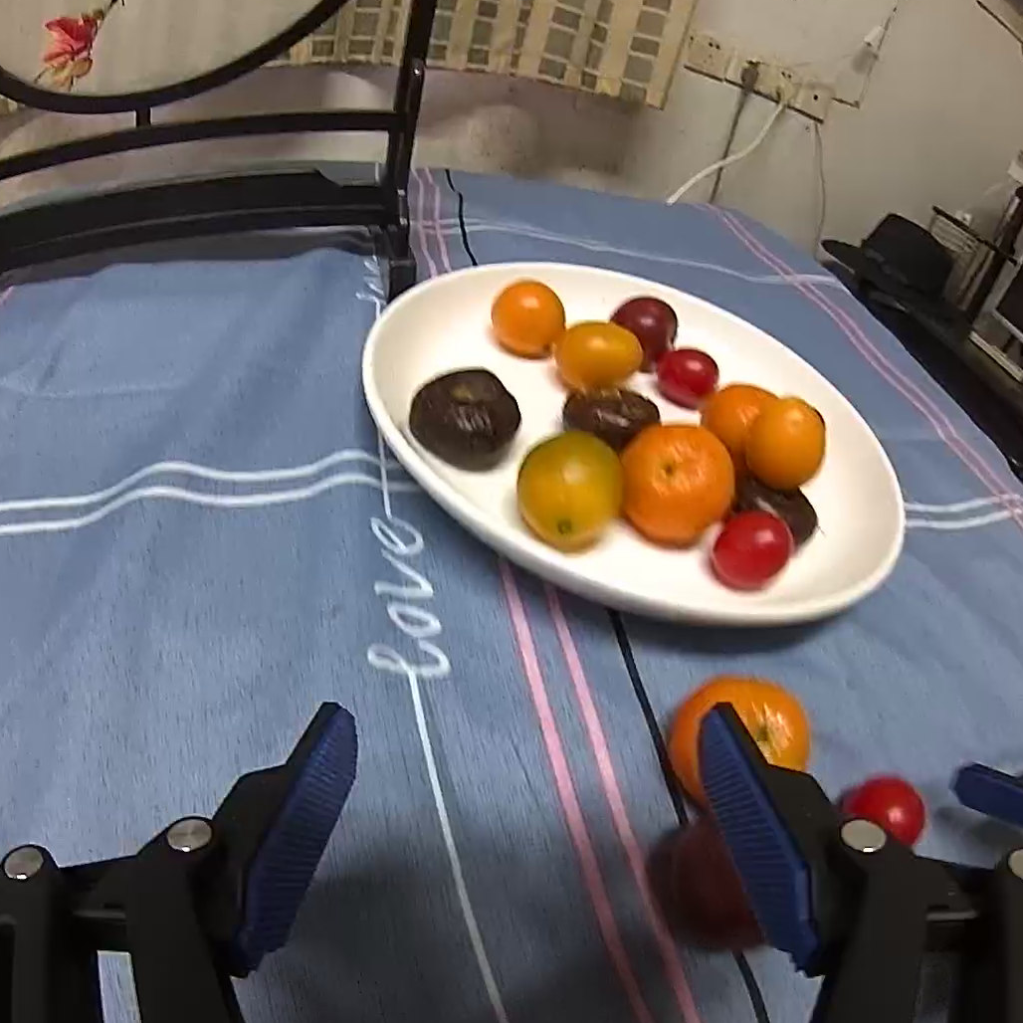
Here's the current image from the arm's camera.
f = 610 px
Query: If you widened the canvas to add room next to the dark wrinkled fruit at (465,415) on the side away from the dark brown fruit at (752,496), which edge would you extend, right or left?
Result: Left.
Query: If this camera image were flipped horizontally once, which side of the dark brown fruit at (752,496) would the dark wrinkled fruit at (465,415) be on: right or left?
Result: Right.
